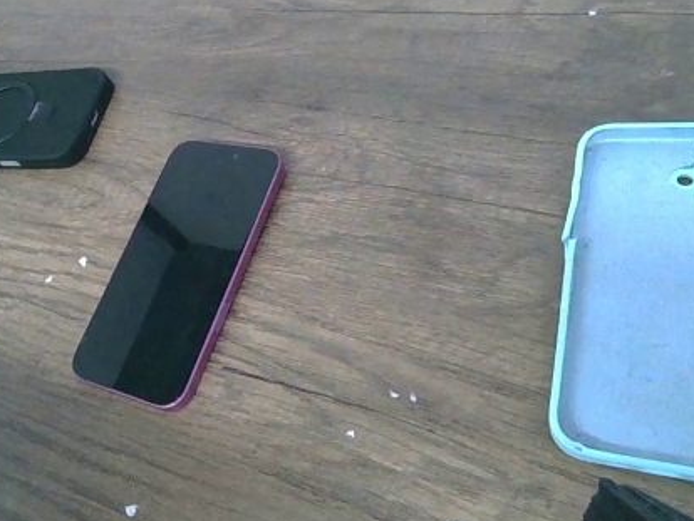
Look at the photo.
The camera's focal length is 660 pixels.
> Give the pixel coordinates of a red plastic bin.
Not in frame
> Point to the bare dark phone, then give the depth in cm.
column 181, row 272, 33 centimeters
> Where in the image do you see a pale blue case, and how far from the camera (in cm)?
column 673, row 322, 27 centimeters
